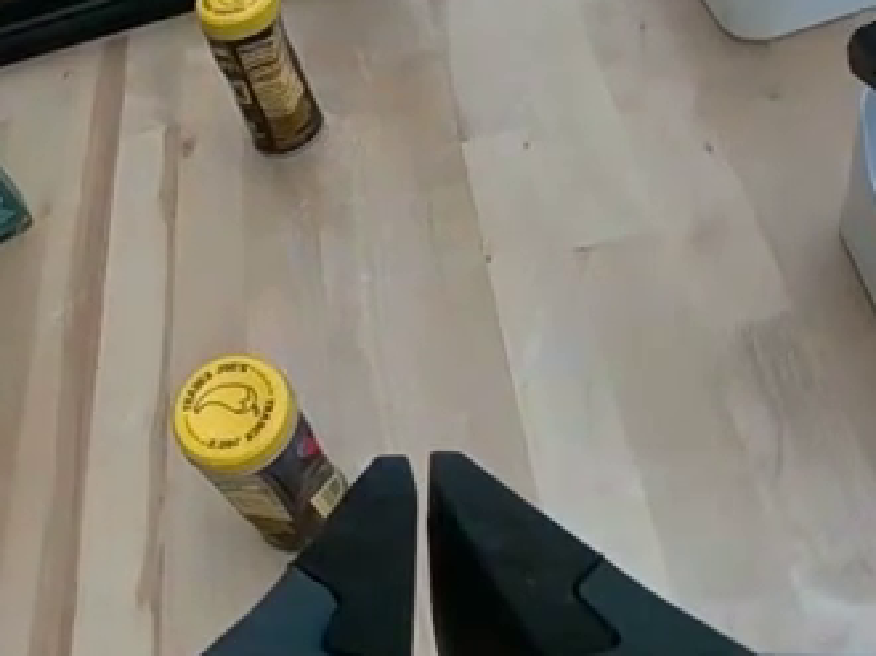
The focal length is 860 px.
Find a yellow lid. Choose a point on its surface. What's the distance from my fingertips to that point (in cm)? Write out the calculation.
Where the fingertips would meet: pixel (415, 487), depth ≈ 10.9 cm
Yellow lid: pixel (232, 420), depth ≈ 33.8 cm
Forward = object depth − fingertip depth = 33.8 − 10.9 = 22.9 cm
Right of the fingertips ≈ -5.0 cm
Down from the fingertips ≈ 1.3 cm
Straight-line distance = √(forward² + right² + down²) = √(22.9² + (-5.0)² + 1.3²) = 23.5 cm
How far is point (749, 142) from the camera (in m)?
0.472
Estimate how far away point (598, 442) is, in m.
0.405
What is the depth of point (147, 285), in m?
0.533
